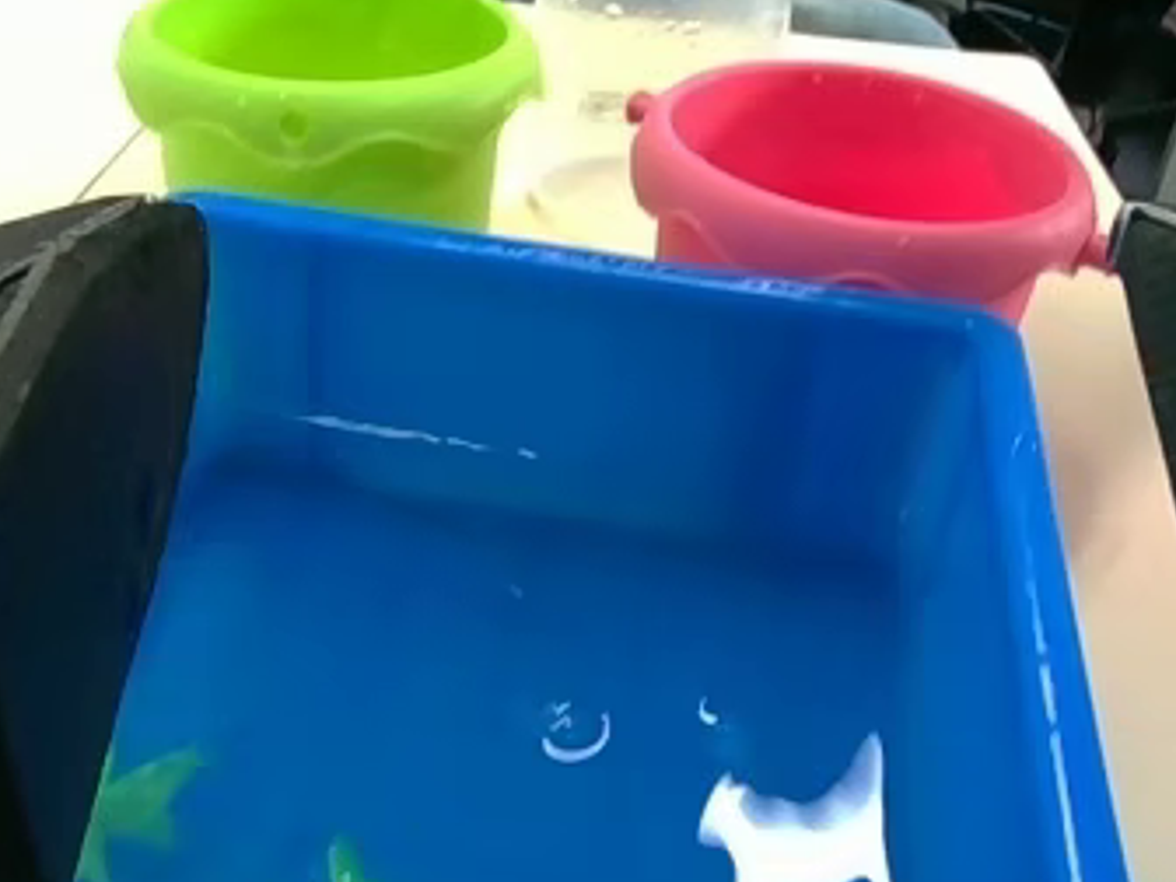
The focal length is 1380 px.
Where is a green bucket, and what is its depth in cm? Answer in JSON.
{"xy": [397, 117], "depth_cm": 34.3}
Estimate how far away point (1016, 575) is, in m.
0.222
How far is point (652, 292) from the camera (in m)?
0.295
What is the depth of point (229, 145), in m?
0.342
